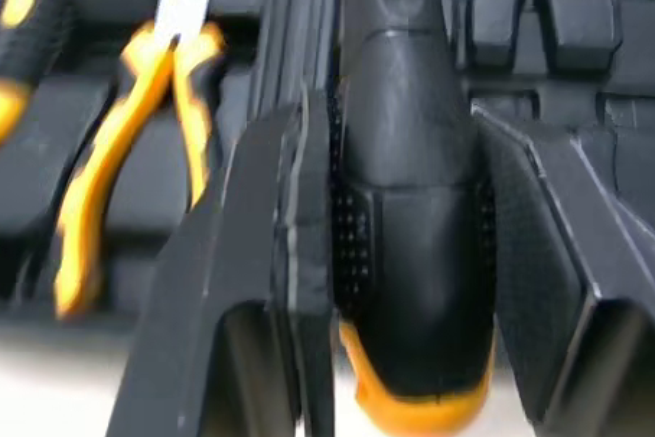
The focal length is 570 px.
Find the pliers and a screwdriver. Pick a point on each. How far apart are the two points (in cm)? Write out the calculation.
Pliers: pixel (146, 114), depth: about 18.6 cm
Screwdriver: pixel (397, 88), depth: about 8.2 cm
Gap in the image plane: about 7.6 cm
Depth gap = 18.6 - 8.2 = 10.4 cm
Straight-line distance = sqrt(gap in the image plane^2 + depth gap^2) = sqrt(7.6^2 + 10.4^2) = 12.9 cm
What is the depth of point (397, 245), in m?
0.074
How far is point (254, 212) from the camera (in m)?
0.063
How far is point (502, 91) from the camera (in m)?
0.192
